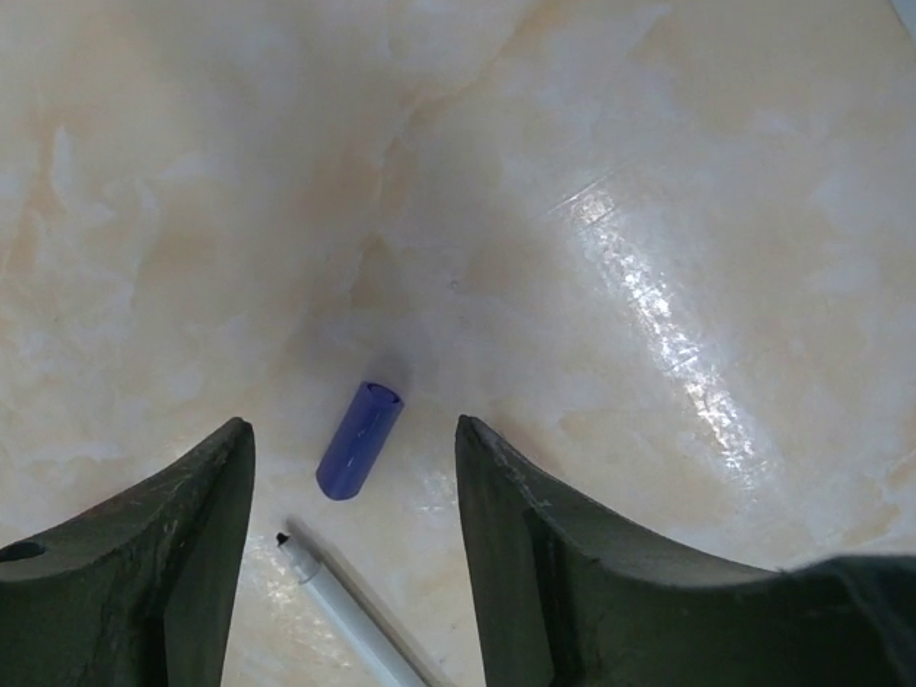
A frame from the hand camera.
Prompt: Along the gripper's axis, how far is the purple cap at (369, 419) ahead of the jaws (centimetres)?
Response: The purple cap at (369, 419) is 0.7 cm ahead.

